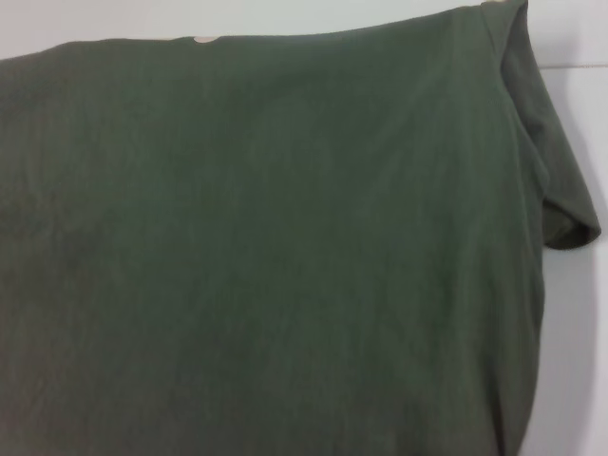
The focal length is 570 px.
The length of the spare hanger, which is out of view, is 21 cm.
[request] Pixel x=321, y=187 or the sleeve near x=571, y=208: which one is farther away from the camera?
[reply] pixel x=321, y=187
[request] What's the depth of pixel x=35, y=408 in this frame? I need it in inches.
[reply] ~10.1 inches
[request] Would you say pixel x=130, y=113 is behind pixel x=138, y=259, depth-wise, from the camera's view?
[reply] yes
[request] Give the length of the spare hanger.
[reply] 21 cm
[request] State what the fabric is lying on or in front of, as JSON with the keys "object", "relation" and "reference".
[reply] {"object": "green fabric", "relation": "on or in front of", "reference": "white surface"}
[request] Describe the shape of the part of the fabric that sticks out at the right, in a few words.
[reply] A hanging, tapered flap
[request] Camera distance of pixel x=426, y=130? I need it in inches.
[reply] ~11.2 inches
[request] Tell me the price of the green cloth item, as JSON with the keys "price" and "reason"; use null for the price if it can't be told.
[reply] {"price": null, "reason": "The price can't be told from the photo."}
